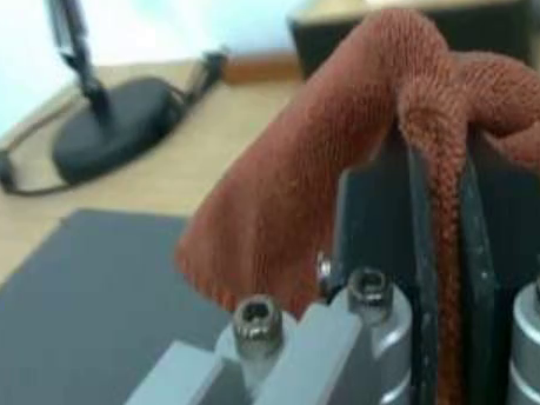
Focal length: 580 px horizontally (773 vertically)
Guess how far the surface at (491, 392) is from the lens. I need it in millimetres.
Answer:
93 millimetres.
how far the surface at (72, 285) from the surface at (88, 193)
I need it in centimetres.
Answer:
Roughly 14.0 centimetres in a straight line.
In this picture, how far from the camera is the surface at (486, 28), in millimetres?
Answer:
It's about 478 millimetres away.
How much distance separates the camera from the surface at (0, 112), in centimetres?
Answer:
The depth is 120.3 centimetres.
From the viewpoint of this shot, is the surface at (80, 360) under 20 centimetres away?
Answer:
nope
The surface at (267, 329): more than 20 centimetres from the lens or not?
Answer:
nope
